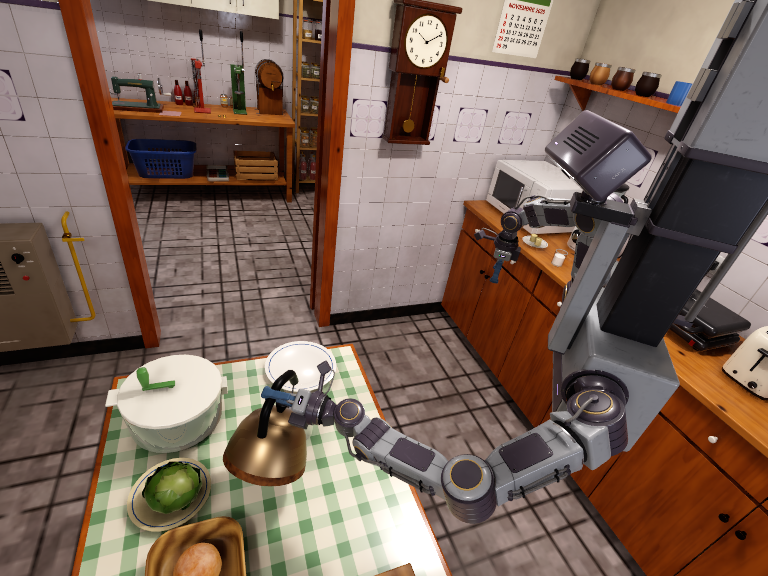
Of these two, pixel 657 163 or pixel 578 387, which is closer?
pixel 578 387

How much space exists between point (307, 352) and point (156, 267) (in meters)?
2.171

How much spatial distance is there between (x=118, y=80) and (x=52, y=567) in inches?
136.60

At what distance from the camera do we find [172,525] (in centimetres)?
89.9

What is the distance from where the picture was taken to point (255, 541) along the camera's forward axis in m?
0.908

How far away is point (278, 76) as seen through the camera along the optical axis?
149.65 inches

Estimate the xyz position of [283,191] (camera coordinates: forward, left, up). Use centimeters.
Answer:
(452.3, 111.1, 106.7)

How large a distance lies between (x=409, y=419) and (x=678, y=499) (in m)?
1.168

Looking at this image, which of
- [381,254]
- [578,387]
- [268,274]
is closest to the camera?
[578,387]

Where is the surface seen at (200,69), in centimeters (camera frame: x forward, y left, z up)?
(364.8, 163.6, 194.8)

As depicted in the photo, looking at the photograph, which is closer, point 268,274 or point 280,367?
point 280,367

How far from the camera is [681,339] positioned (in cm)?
158.8

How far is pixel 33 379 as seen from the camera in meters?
2.071

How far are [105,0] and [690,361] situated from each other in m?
4.699

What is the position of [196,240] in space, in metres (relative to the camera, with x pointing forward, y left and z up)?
(3.409, 1.562, 0.396)

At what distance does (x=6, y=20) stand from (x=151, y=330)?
1456 mm

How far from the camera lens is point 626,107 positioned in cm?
204.5

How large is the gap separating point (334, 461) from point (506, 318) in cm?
147.2

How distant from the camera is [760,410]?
1.312m

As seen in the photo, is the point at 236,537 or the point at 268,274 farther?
the point at 268,274

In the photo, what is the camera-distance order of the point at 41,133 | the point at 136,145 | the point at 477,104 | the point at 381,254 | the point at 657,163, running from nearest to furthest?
the point at 41,133, the point at 657,163, the point at 477,104, the point at 381,254, the point at 136,145

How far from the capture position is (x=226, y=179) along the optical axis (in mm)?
4005

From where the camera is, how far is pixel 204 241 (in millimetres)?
3413
